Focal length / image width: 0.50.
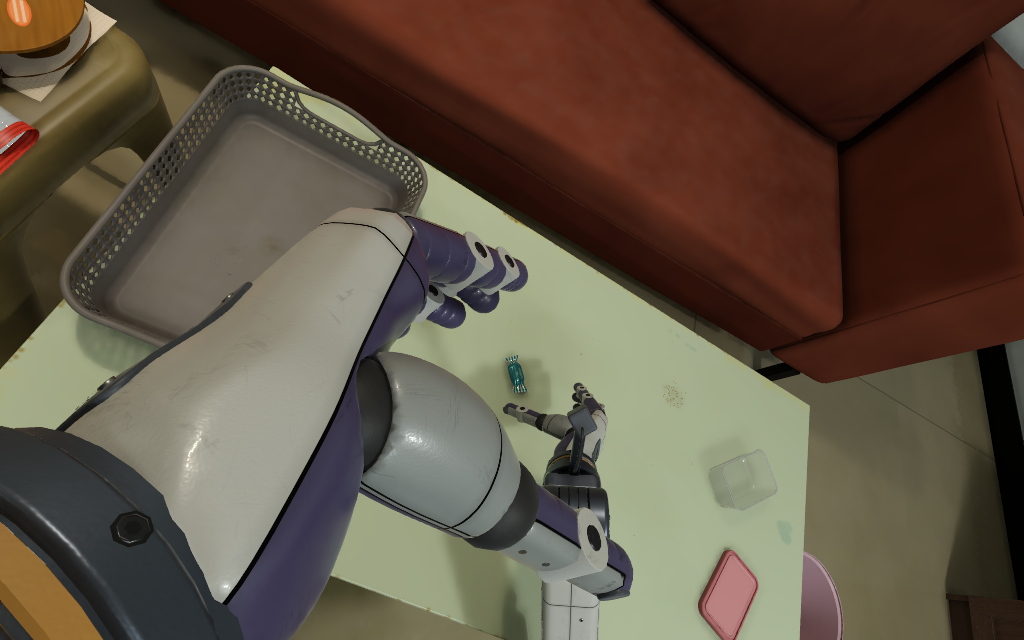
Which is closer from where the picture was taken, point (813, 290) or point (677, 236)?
point (677, 236)

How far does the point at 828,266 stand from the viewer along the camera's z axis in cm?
129.7

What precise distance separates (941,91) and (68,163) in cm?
180.1

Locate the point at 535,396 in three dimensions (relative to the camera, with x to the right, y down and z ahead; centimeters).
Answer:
(3.7, 12.1, 82.9)

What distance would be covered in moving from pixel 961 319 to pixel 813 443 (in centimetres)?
66.1

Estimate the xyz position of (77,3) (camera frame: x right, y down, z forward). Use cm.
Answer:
(-48.0, -35.0, 57.8)

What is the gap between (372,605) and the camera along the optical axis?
3.124 ft

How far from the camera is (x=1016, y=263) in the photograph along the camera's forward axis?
1001 millimetres

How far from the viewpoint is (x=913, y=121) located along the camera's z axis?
1.361 m

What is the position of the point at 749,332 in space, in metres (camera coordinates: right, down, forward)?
(0.630, 0.033, 1.387)

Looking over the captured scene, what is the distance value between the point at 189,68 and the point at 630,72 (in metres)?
0.958

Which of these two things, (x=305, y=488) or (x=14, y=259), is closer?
(x=305, y=488)

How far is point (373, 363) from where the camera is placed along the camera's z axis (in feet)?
0.337

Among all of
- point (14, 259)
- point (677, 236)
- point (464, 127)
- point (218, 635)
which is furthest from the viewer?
point (677, 236)

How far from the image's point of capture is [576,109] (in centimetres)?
105.5

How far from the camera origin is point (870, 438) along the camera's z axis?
1798mm

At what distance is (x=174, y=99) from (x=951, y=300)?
1667 millimetres

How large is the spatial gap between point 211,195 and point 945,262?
1397 mm

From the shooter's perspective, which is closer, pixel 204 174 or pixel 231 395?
pixel 231 395

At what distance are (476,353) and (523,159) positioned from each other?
0.471 m

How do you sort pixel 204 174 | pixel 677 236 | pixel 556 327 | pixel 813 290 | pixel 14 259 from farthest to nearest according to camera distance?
pixel 813 290, pixel 677 236, pixel 556 327, pixel 204 174, pixel 14 259

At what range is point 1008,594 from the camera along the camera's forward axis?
73.89 inches

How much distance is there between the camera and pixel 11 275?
1.999 feet
